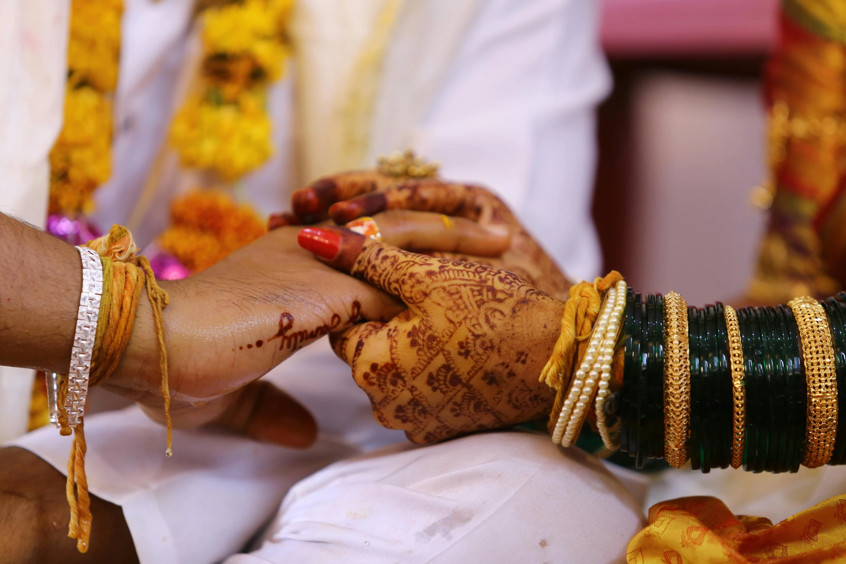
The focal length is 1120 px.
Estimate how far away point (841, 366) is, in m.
0.399
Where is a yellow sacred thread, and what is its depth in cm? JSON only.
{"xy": [111, 354], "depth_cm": 39.3}
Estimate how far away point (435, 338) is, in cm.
42.5
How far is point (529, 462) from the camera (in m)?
0.421
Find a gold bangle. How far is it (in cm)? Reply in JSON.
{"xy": [676, 380], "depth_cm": 40.2}
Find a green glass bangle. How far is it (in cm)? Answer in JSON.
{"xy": [641, 392], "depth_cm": 40.6}
